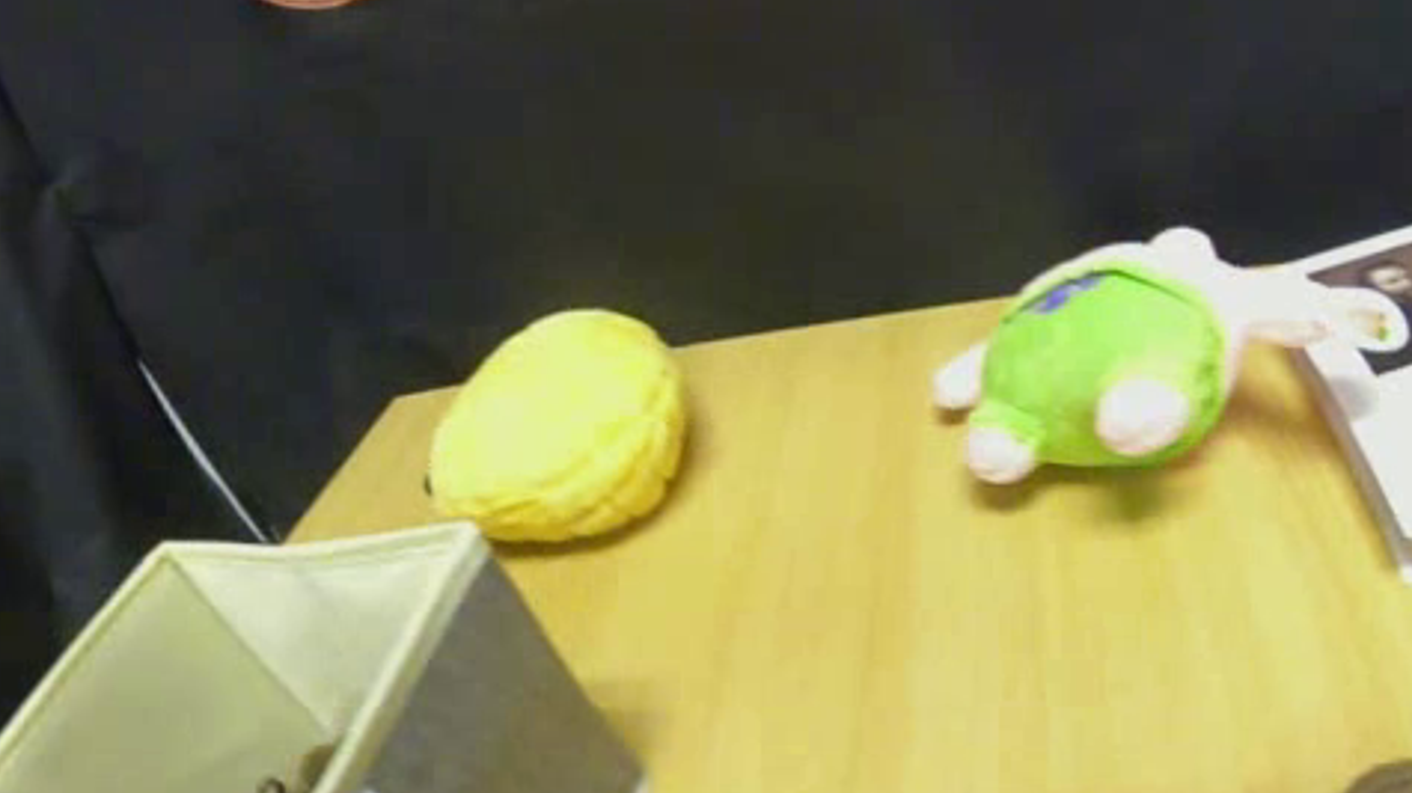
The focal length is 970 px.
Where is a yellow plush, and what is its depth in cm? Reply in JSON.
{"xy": [560, 426], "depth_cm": 53.9}
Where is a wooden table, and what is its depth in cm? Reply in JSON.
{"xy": [1024, 684], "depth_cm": 39.5}
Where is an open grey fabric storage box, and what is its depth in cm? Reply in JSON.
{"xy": [459, 773], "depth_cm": 29.3}
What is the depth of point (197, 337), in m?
0.91
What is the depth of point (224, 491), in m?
0.99
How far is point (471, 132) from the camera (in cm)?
73.8
